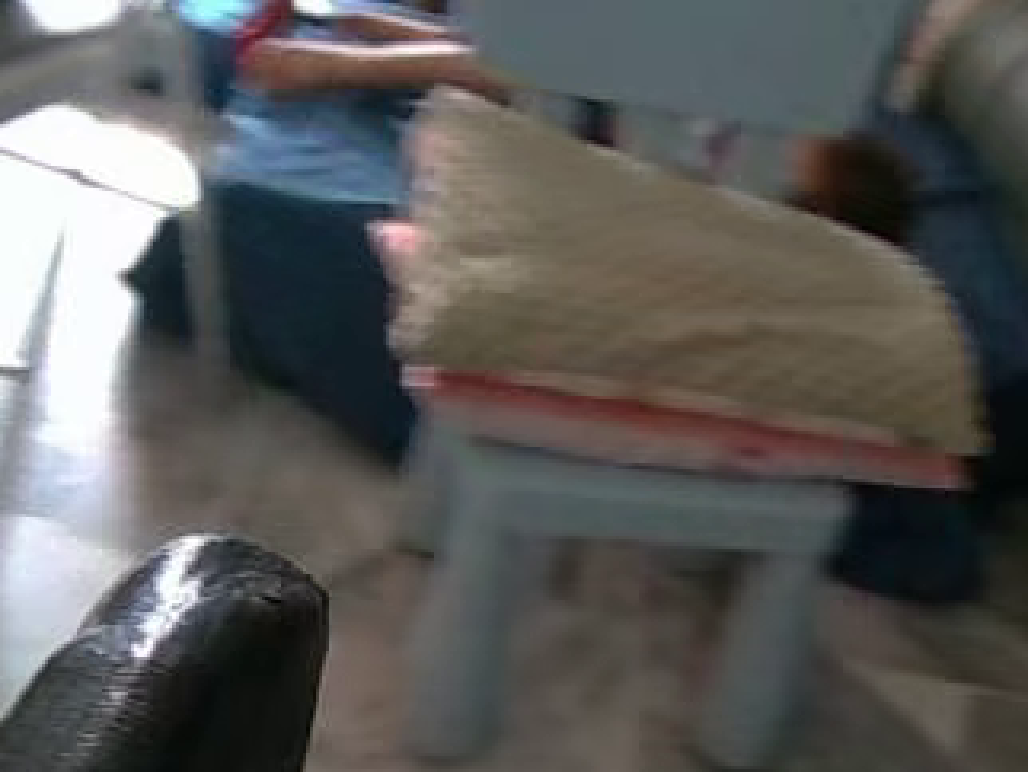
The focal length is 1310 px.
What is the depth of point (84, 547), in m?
1.107
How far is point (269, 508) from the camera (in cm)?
119.9
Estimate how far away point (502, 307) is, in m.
0.846
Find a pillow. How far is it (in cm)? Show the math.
Position in the image: (687, 298)
Endpoints: (397, 231), (953, 312)
Apparent span = sqrt((953 - 397)^2 + (312 - 231)^2) = 562 px
Actual span: about 41.4 cm
Distance = focal length * actual span / apparent span = 1310 * 41.4 / 562 = 96.5 cm
